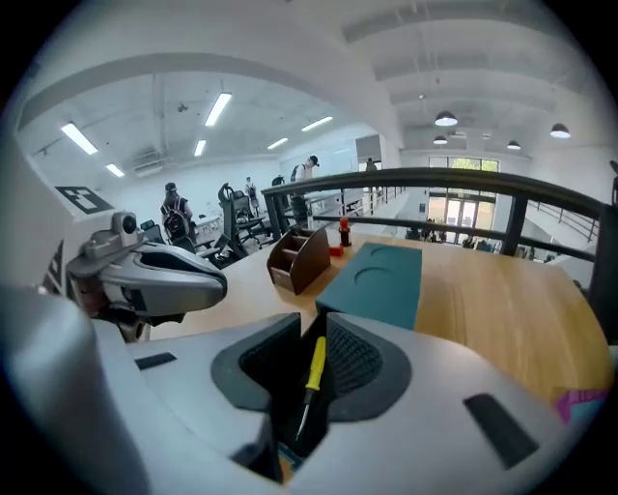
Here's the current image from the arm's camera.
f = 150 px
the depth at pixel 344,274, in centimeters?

28.1 centimeters

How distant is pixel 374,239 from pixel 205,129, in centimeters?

561.3 centimeters

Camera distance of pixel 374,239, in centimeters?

56.2 centimeters

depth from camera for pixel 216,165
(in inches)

181.6 inches

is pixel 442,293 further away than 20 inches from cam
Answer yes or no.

No

